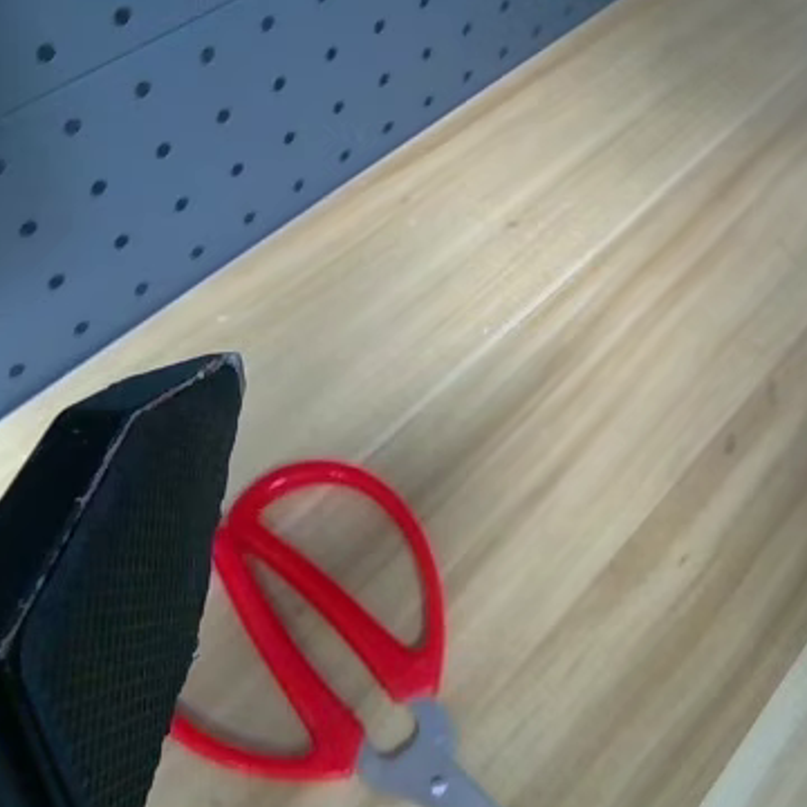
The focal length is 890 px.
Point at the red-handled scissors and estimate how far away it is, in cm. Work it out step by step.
Location: (418, 772)
Edges: (338, 776), (419, 526)
Span in pixels = sqrt((419 - 338)**2 + (776 - 526)**2) = 263 px
Real span ~ 7.2 cm
Depth = focal length * real span / span in pixels = 890 * 7.2 / 263 = 24.4 cm
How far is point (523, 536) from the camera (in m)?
0.279
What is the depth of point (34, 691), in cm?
6.0
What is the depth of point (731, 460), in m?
0.298
